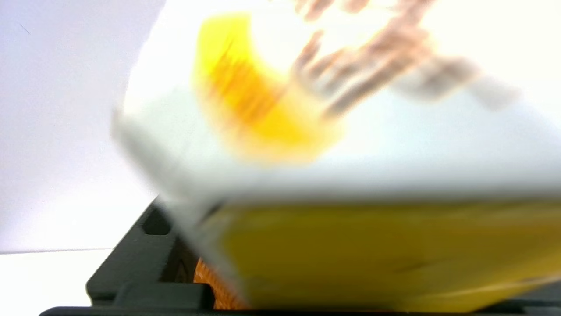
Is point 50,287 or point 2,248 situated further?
point 2,248

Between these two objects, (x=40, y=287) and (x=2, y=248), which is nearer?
(x=40, y=287)

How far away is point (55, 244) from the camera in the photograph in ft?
0.929

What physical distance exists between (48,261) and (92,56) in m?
0.227

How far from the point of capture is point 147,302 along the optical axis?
0.199ft

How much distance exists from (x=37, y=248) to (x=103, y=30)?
250 millimetres

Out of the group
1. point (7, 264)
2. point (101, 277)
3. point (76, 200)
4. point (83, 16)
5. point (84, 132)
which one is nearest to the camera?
point (101, 277)

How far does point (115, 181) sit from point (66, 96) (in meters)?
0.075

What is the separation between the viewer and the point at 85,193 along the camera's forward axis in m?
0.238

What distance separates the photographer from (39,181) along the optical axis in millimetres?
228

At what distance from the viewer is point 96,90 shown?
184mm

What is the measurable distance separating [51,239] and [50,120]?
0.487 feet

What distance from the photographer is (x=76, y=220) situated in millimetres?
259

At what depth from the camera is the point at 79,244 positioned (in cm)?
28.3

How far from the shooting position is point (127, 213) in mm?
258

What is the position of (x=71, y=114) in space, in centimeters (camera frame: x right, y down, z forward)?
(-14.5, -3.2, 19.3)

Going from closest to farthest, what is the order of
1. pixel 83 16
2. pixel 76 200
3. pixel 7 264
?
1. pixel 83 16
2. pixel 76 200
3. pixel 7 264

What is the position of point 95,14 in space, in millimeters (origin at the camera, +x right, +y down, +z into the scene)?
(-104, -82, 158)

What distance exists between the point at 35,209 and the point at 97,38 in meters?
0.177

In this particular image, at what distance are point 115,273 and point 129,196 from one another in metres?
0.199

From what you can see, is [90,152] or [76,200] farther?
[76,200]

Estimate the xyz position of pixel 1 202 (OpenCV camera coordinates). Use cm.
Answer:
(-24.0, 3.5, 24.1)

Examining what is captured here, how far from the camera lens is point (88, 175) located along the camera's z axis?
0.743 feet
